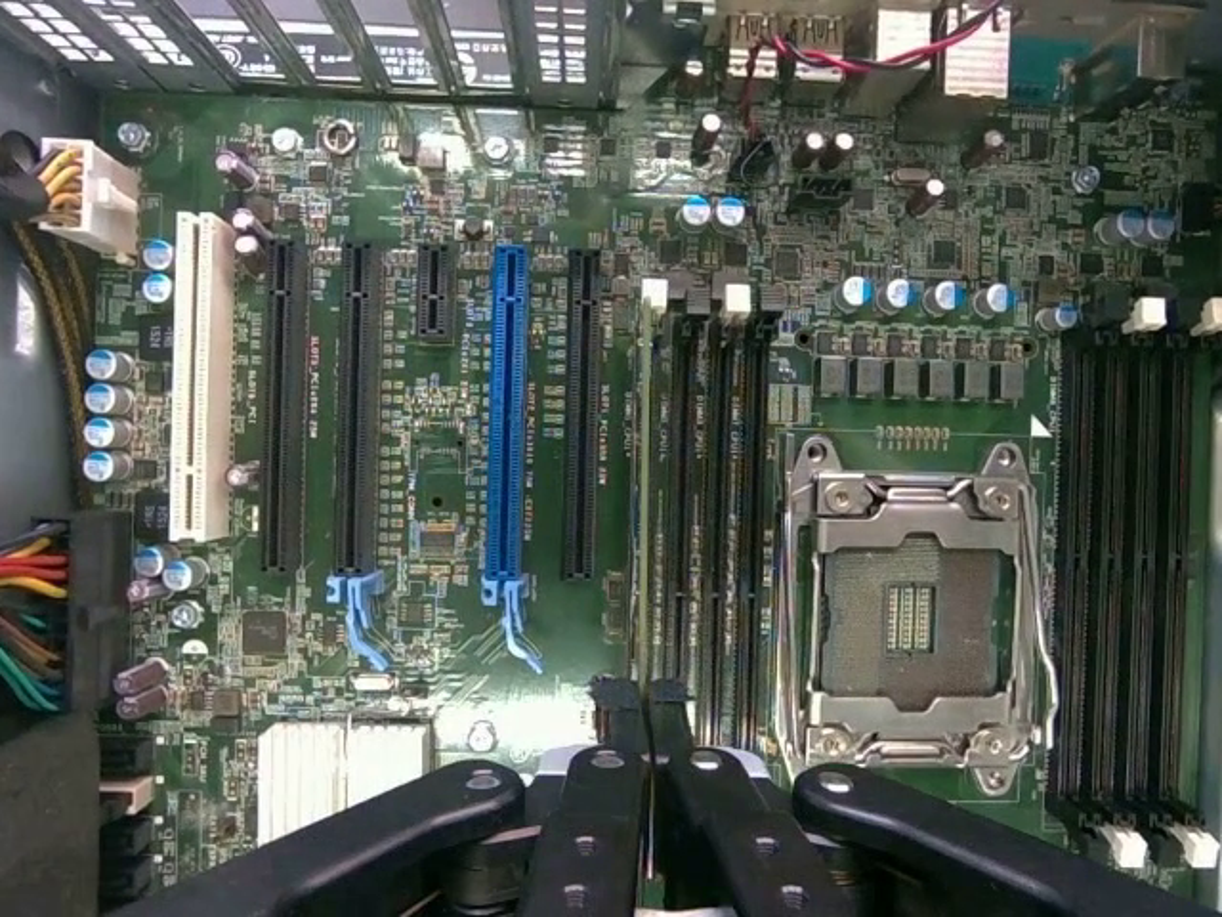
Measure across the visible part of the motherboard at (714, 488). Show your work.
Real span ≈ 27.6 cm
Opposite edges: (96, 490), (1064, 488)
Span in the image = √((1064 - 96)² + (490 - 488)²) = 968 px
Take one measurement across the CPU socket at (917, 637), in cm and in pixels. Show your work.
Real span ≈ 8.3 cm
Opposite edges: (912, 763), (924, 473)
Span in the image = √((924 - 912)² + (763 - 473)²) = 290 px
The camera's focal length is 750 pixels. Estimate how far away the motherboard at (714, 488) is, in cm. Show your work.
Distance from the camera = focal length × real span / span in the image = 750 × 27.6 / 968 = 21.4 cm
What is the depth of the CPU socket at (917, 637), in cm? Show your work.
Distance from the camera = focal length × real span / span in the image = 750 × 8.3 / 290 = 21.5 cm
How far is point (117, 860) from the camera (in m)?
0.201
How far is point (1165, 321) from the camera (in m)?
0.202
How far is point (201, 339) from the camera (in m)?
0.196
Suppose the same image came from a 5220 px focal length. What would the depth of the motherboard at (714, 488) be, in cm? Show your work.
Distance from the camera = focal length × real span / span in the image = 5220 × 27.6 / 968 = 148.8 cm
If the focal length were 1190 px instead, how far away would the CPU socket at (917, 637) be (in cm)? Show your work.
Distance from the camera = focal length × real span / span in the image = 1190 × 8.3 / 290 = 34.1 cm
